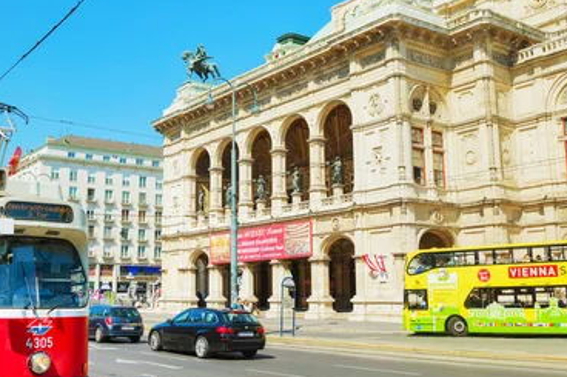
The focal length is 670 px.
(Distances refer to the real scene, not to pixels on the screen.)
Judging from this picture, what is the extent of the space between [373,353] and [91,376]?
1033cm

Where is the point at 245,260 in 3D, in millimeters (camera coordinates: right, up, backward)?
(-2555, -4838, -44758)

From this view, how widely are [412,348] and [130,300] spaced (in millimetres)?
47653

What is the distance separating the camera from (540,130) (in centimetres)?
3837

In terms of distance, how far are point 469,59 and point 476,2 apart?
786 centimetres

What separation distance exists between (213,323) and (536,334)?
46.6ft

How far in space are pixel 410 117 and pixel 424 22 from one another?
553cm

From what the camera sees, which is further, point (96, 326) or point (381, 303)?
point (381, 303)

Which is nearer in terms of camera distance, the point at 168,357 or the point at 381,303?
the point at 168,357

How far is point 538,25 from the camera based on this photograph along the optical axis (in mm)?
41442

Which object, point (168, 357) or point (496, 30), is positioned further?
point (496, 30)

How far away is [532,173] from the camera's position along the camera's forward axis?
38344 millimetres

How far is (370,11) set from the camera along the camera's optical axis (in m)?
39.0

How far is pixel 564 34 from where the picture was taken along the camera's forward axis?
37.9 meters

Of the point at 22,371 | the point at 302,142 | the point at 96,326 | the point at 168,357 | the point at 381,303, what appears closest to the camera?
the point at 22,371

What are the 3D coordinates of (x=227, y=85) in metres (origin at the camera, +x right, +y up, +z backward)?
(-4.14, 7.58, -48.60)

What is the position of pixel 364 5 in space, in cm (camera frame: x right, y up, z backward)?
(479, 1093, -3993)

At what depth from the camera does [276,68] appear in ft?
143

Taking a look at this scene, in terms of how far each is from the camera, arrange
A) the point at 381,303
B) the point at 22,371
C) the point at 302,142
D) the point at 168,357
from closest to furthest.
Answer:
the point at 22,371, the point at 168,357, the point at 381,303, the point at 302,142

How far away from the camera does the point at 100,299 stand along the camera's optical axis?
5853 centimetres

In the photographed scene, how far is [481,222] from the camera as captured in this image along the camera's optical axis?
37.1m

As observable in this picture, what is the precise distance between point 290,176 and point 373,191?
1429cm

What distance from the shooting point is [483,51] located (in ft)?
126
